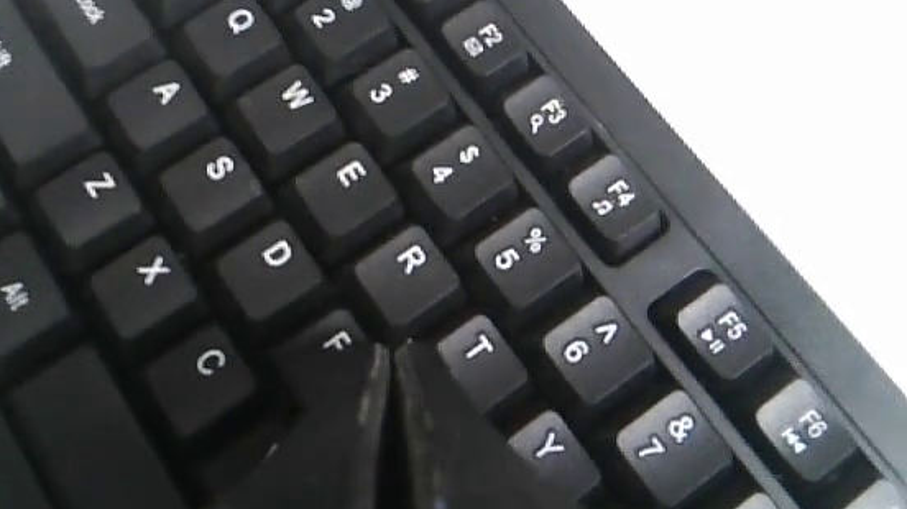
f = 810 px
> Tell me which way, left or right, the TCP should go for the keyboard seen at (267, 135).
Left.
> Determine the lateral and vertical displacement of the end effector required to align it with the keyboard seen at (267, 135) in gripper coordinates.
0.8 in left / 1.4 in up.
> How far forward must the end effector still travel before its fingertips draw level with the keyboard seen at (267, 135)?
Roughly 1.6 in.
